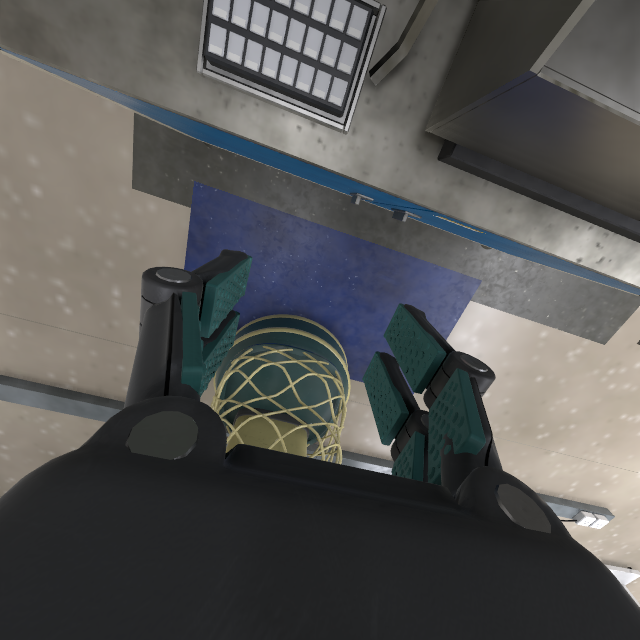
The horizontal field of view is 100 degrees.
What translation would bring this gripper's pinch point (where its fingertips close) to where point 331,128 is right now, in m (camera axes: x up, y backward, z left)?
(0.187, -0.121, -0.014)

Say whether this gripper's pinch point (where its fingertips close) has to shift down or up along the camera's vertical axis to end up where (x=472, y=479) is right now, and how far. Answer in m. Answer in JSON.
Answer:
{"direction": "down", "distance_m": 0.020}

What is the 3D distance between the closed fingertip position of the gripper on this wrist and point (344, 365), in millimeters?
956

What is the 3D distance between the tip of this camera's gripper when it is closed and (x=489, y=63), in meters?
0.186

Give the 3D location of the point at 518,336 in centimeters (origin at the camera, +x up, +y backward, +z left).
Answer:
(-7.4, -119.5, -88.6)

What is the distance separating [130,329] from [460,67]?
1349 mm

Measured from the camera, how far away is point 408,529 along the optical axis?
3.3 cm

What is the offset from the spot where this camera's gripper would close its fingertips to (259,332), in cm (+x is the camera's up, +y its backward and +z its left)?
(-3.9, -86.5, 22.1)

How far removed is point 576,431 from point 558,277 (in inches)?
38.06

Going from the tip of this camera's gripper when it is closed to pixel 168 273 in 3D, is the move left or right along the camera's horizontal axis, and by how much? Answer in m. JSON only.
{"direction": "left", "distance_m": 0.041}

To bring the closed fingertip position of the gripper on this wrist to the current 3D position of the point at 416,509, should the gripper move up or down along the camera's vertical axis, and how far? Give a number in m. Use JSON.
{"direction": "down", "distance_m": 0.018}

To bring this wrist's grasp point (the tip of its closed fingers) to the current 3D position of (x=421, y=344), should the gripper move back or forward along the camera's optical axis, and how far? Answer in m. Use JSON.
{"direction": "back", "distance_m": 0.023}

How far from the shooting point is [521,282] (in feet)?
3.559

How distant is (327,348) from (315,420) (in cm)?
31.6

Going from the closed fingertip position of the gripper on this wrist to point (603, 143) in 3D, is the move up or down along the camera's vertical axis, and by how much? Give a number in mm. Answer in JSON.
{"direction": "up", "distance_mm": 108}

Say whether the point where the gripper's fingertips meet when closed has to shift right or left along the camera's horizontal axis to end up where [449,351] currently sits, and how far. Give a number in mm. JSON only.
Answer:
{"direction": "right", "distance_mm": 52}

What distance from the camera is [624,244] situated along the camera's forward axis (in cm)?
30.4

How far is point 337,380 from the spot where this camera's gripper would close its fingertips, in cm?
83.3

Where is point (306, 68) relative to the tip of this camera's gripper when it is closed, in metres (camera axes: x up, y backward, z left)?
(0.211, -0.088, 0.008)

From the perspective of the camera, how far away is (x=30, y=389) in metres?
1.226
